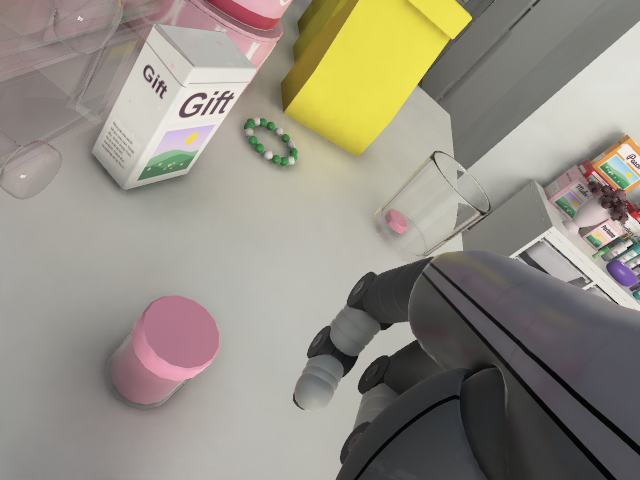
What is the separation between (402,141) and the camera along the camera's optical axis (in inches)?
28.07

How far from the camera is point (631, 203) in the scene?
2.157 m

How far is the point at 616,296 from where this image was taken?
1943 mm

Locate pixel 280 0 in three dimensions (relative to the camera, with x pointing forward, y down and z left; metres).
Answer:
(0.403, -0.208, 0.034)

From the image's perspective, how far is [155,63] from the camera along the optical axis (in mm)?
252

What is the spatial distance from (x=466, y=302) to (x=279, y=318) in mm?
231

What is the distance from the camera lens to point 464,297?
0.095 meters

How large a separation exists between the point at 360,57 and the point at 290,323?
0.307m

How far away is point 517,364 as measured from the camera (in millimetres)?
69

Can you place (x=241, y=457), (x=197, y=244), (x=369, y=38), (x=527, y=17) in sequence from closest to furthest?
(x=241, y=457) → (x=197, y=244) → (x=369, y=38) → (x=527, y=17)

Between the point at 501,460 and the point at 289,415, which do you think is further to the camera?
the point at 289,415

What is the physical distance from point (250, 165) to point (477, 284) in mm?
333

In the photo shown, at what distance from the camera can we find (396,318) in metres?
0.150

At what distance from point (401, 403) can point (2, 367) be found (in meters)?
0.188

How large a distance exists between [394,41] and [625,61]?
185.2cm

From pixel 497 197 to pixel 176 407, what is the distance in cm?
226.7

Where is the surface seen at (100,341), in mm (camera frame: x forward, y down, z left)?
(227, 50, 108)

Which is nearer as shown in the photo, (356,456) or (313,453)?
(356,456)

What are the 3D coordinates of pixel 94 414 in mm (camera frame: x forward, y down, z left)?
(206, 77, 100)

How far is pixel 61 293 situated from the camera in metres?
0.230

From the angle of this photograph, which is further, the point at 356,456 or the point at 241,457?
the point at 241,457

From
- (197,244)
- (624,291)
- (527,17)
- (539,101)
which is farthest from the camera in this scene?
(527,17)

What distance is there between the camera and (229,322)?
0.935 feet
